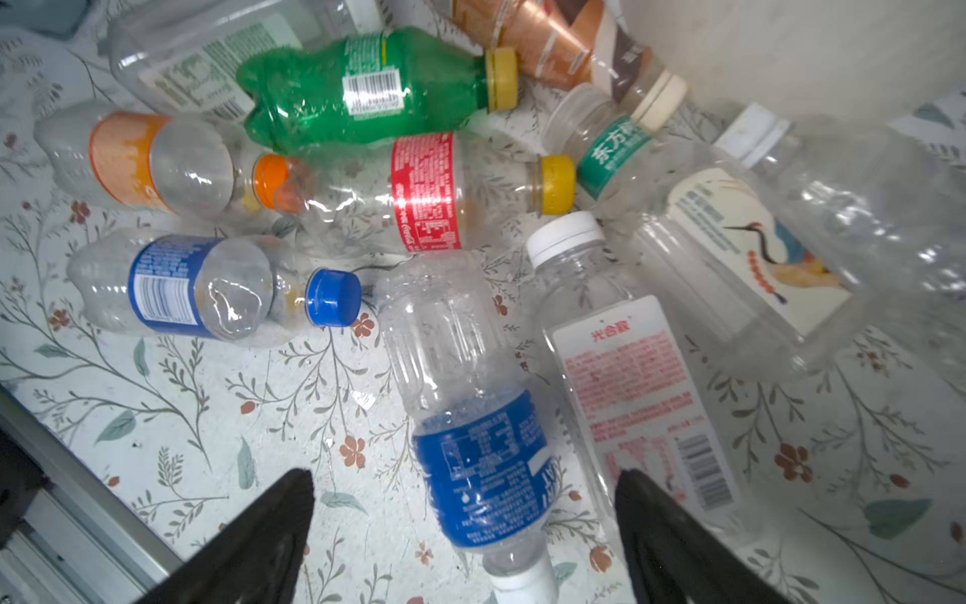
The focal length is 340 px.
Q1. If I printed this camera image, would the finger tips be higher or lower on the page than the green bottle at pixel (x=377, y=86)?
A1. In the camera image, the finger tips appear lower than the green bottle at pixel (x=377, y=86).

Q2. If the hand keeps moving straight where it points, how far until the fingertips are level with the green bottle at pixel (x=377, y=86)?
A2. Something like 14.4 centimeters.

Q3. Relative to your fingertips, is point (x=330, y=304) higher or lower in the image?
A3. Point (x=330, y=304) is higher in the image.

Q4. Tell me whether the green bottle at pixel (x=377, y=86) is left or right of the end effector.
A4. left

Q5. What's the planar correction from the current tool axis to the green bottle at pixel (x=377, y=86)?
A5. It's 4.3 centimeters left and 9.9 centimeters up.

